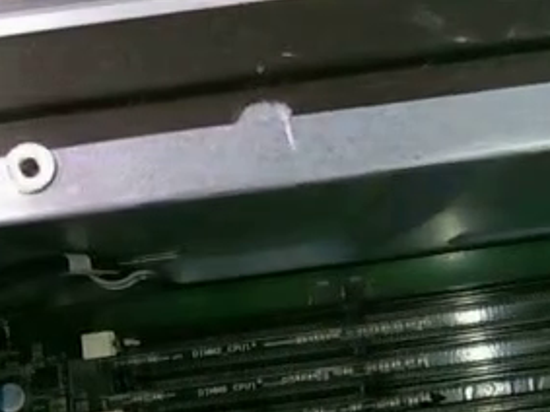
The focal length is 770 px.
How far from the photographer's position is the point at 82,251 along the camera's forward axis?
0.552 ft

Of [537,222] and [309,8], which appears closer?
[309,8]

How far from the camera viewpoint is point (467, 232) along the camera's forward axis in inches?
8.41

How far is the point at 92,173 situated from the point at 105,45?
1.3 centimetres

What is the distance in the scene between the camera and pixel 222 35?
7.5 cm

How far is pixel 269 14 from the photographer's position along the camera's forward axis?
76 mm

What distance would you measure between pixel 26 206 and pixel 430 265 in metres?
0.172

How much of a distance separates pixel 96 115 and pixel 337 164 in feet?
0.077

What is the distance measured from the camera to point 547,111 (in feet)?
0.259

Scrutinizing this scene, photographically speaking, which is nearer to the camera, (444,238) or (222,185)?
(222,185)

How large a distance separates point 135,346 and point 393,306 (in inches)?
2.87

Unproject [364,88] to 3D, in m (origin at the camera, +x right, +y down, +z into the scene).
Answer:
(0.008, -0.011, 0.077)

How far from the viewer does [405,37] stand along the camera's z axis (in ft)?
0.254

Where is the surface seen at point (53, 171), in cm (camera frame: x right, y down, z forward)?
(-2.1, -0.3, 7.1)

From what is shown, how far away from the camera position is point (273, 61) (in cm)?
7.5

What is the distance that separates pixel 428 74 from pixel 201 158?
0.024 metres

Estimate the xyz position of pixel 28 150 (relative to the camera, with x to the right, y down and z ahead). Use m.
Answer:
(-0.023, -0.005, 0.071)

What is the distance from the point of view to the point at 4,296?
0.632 ft

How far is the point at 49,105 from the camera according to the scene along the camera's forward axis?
73mm

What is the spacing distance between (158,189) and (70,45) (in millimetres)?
17
